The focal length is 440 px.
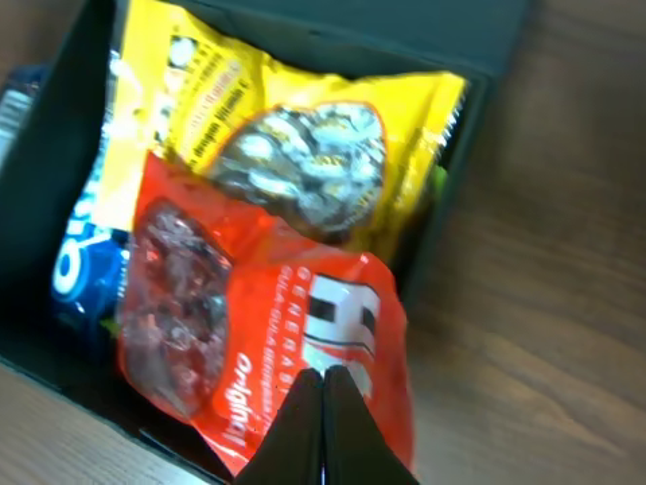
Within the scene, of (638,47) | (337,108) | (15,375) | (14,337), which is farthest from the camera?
(15,375)

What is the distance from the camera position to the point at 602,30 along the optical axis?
241mm

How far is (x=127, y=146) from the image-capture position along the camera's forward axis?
213mm

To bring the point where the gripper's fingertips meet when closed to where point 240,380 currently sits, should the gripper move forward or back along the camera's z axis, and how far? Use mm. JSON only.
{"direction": "forward", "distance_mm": 41}

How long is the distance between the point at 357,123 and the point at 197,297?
0.318 ft

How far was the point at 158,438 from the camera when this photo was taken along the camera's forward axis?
0.168m

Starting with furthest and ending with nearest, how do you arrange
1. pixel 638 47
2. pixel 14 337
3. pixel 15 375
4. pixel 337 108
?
pixel 15 375, pixel 638 47, pixel 14 337, pixel 337 108

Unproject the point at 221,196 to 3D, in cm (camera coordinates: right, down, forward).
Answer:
(-4.0, -1.8, 17.3)

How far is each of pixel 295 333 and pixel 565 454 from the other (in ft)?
0.550

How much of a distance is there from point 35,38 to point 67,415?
0.263 m

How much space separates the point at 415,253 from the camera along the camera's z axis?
0.574 feet

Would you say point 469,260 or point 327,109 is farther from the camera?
point 469,260

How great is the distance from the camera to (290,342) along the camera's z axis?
127 millimetres

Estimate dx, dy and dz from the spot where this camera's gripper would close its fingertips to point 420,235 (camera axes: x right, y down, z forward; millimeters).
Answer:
(41, -37, 81)

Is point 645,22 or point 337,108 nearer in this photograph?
point 337,108

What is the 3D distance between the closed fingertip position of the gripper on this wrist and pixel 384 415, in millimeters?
40

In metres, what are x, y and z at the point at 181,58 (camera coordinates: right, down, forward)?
(-0.066, -0.086, 0.201)

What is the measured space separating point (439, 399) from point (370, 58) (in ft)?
0.549

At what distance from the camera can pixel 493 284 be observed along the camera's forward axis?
0.228m

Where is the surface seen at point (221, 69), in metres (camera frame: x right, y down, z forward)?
(-0.047, -0.081, 0.202)

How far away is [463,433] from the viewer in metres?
0.219

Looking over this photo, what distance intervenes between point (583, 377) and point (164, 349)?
19.5 centimetres

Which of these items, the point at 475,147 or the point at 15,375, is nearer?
the point at 475,147

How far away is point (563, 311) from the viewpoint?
220 mm

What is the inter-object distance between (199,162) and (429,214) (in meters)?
0.107

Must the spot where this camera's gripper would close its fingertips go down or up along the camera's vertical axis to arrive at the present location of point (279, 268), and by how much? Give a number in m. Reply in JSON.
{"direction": "up", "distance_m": 0.026}

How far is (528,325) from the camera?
0.728 ft
